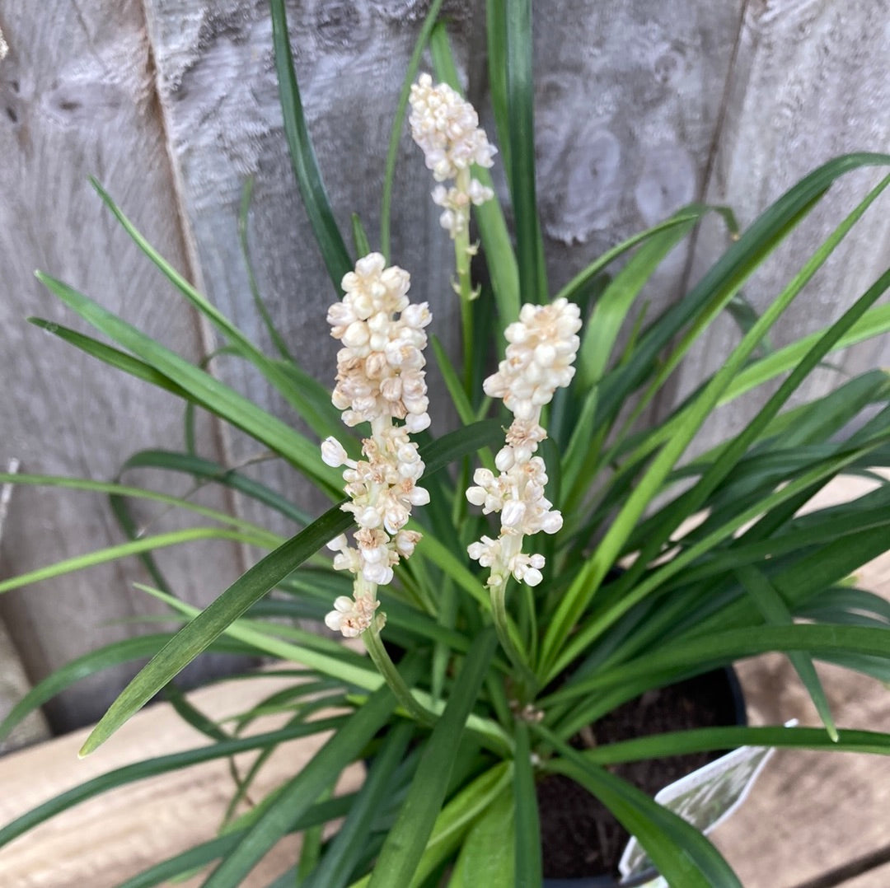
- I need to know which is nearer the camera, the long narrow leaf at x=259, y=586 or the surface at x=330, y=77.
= long narrow leaf at x=259, y=586
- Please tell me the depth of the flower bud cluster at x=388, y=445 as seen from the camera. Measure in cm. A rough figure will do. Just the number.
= 28
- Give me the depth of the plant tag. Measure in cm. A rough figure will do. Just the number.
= 41
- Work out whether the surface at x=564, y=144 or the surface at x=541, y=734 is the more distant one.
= surface at x=564, y=144
